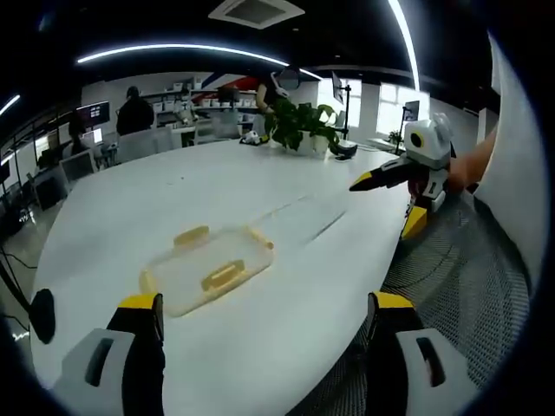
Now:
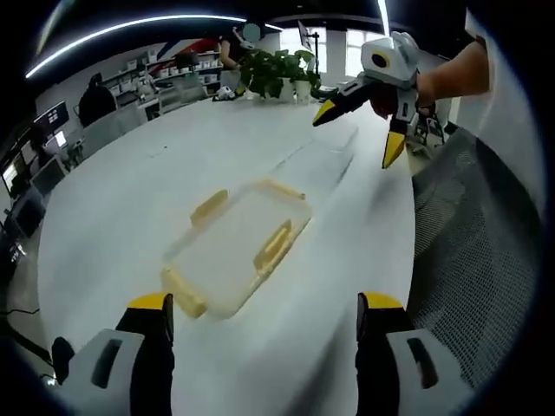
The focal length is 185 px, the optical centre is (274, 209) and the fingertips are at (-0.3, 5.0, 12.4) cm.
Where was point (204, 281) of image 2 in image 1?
[167, 288]
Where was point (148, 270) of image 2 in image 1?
[132, 270]
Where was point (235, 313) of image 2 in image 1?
[181, 315]
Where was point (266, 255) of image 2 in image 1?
[213, 281]
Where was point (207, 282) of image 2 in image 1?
[169, 290]
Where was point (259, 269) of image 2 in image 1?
[205, 290]
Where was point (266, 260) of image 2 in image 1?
[214, 285]
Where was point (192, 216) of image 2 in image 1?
[176, 239]
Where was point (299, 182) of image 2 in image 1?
[277, 233]
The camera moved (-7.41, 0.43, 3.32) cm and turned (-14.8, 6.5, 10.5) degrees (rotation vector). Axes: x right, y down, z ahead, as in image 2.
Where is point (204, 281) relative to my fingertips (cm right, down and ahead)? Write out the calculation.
In image 1: (167, 288)
Lens distortion: too large to triangulate
Depth by eye ≈ 17.0 cm
Right of the camera ≈ -7.2 cm
Down from the camera ≈ 7.4 cm
From the fingertips = (right, down, depth) - fingertips = (-7.2, 7.4, 17.0) - (-0.3, 5.0, 12.4) = (-6.9, 2.4, 4.6) cm
If I closed now, would that point be between the fingertips? no
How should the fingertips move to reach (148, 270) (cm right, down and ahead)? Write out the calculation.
In image 1: (132, 270)
Lens distortion: too large to triangulate
Depth by eye ≈ 17.5 cm
Right of the camera ≈ -15.1 cm
Down from the camera ≈ 7.4 cm
From the fingertips = (right, down, depth) - fingertips = (-15.1, 7.4, 17.5) - (-0.3, 5.0, 12.4) = (-14.8, 2.4, 5.1) cm
If I closed now, would that point be between the fingertips? no
